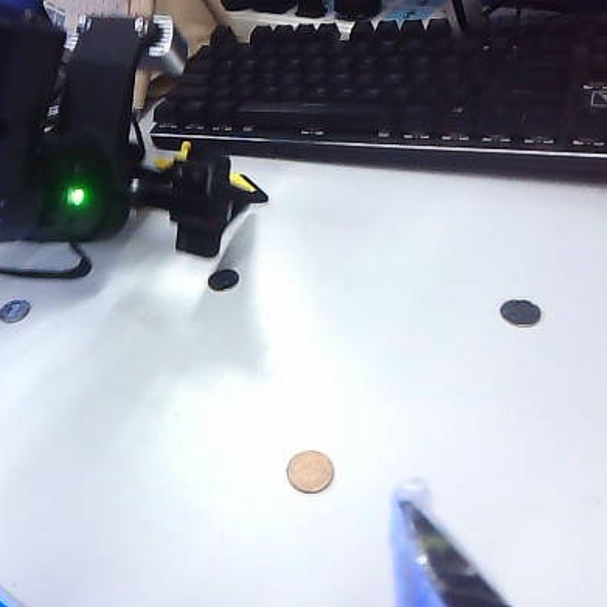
> Could you work out how far sideways the hand has to go to line up with the coin located at (309, 468)?
[A] right: 1.8 in [B] left: 1.8 in
[A] right: 1.8 in
> Ignoring left-right and up-down, how far ahead of the fingers along the gripper's axis is the coin located at (309, 468)?
[A] 5.9 in [B] 1.2 in [C] 2.7 in
[A] 5.9 in
